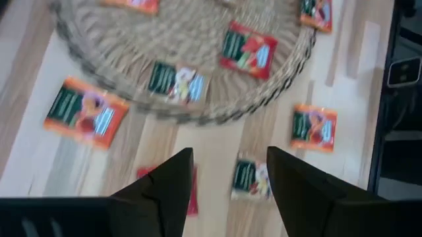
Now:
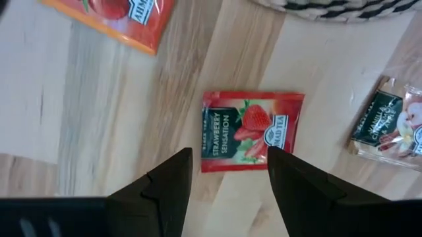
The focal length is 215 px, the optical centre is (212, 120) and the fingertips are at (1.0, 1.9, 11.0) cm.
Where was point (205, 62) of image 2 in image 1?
[137, 152]
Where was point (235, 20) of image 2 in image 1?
[152, 131]
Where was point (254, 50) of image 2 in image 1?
[164, 145]
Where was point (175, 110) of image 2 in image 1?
[119, 183]
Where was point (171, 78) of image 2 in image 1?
[117, 164]
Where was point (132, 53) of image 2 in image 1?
[94, 152]
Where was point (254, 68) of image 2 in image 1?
[166, 154]
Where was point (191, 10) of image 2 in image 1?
[128, 129]
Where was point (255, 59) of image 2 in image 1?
[165, 149]
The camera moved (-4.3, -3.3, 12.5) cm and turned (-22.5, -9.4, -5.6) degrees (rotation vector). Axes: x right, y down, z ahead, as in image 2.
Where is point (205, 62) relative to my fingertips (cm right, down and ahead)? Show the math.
Same point in image 1: (137, 152)
Lens distortion: small
Corrected for the turn = (137, 152) rotated by (22.5, 9.4, 5.6) degrees = (175, 61)
Parallax in x = 175 - 205 = -30 px
Pixels from centre = 175 - 212 = -37 px
Depth = (focal length × move right - pixels from centre × move ahead) / parallax = (215 × (-4.3) - (-37) × 12.5) / (-30) = (-924.5 - (-462.5)) / (-30) = -462 / (-30) = 15.4 cm
Right of the camera = (x - centre x) × depth / focal length = (205 - 212) × 15.4 / 215 = -0.5 cm
Down from the camera = (y - centre y) × depth / focal length = (62 - 120) × 15.4 / 215 = -4.2 cm
From the fingertips = (right, down, depth) - fingertips = (-0.5, -4.2, 15.4) - (1.0, 1.9, 11.0) = (-1.5, -6.1, 4.4) cm
Is that point where the fingertips would close? no
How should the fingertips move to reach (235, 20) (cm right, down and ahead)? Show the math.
Same point in image 1: (152, 131)
Lens distortion: small
Corrected for the turn = (152, 131) rotated by (22.5, 9.4, 5.6) degrees = (190, 40)
Parallax in x = 190 - 235 = -45 px
Pixels from centre = 190 - 212 = -22 px
Depth = (focal length × move right - pixels from centre × move ahead) / parallax = (215 × (-4.3) - (-22) × 12.5) / (-45) = (-924.5 - (-275)) / (-45) = -649.5 / (-45) = 14.4 cm
Right of the camera = (x - centre x) × depth / focal length = (235 - 212) × 14.4 / 215 = 1.5 cm
Down from the camera = (y - centre y) × depth / focal length = (20 - 120) × 14.4 / 215 = -6.7 cm
From the fingertips = (right, down, depth) - fingertips = (1.5, -6.7, 14.4) - (1.0, 1.9, 11.0) = (0.5, -8.6, 3.4) cm
Is that point where the fingertips would close? no
